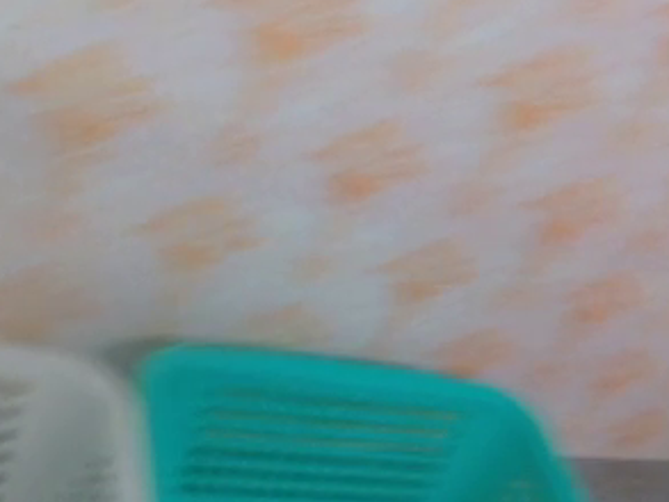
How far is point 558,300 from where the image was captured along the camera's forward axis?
0.586 metres

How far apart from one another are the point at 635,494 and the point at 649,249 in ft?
0.817

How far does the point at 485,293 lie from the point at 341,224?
12.3cm

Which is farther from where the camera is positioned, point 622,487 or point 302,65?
point 622,487

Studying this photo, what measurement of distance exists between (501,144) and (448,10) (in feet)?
0.294

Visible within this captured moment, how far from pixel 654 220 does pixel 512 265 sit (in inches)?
3.77

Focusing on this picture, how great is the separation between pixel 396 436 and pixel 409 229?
133 mm

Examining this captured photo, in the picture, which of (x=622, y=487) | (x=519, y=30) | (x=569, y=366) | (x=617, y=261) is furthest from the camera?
(x=622, y=487)

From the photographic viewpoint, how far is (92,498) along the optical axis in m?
0.407

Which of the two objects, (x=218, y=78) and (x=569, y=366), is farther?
(x=569, y=366)

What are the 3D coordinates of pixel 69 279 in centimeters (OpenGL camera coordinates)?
(-13.3, -1.5, -45.7)

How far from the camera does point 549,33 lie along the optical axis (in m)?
0.448

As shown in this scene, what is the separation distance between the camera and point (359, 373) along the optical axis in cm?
52.5

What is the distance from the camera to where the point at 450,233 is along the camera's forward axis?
1.697 ft

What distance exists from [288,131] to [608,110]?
0.583 ft

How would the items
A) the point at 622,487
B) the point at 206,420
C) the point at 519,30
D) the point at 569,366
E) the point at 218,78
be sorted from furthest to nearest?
the point at 622,487 > the point at 569,366 > the point at 206,420 > the point at 519,30 > the point at 218,78

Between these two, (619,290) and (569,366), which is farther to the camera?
(569,366)

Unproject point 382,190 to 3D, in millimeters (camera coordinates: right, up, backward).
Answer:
(26, 31, -481)

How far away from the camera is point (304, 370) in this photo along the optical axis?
505mm

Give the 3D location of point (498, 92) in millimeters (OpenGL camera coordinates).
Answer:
(83, 79, -462)

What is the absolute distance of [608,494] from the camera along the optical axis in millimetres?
704

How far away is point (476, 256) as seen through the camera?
53.6 cm

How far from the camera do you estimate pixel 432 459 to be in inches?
22.39
